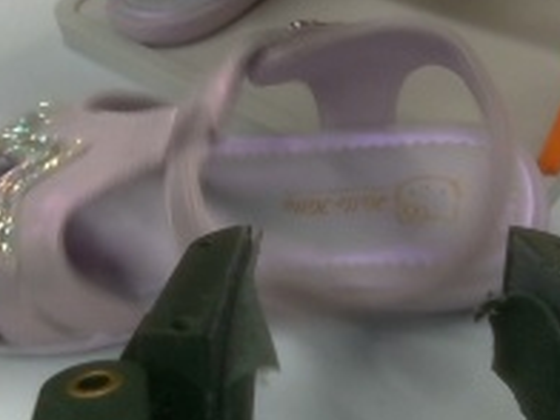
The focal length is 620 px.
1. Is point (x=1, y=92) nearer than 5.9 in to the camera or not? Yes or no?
no
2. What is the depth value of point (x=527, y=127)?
8.0 in
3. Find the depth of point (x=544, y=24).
9.7 in
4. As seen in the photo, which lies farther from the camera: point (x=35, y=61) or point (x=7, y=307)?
point (x=35, y=61)
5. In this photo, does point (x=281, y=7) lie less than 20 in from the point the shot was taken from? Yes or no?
yes
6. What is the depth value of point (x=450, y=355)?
6.3 in
